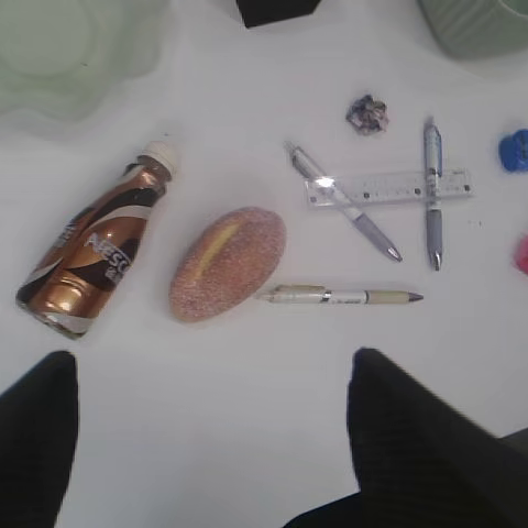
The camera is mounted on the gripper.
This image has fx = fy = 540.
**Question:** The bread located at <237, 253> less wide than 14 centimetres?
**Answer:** Yes.

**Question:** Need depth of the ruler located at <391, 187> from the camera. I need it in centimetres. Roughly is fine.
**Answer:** 49 centimetres.

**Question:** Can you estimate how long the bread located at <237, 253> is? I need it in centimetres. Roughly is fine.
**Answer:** 11 centimetres.

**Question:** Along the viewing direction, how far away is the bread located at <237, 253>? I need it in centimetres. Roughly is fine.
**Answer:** 40 centimetres.

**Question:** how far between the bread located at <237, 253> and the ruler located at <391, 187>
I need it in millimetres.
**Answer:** 183 millimetres.

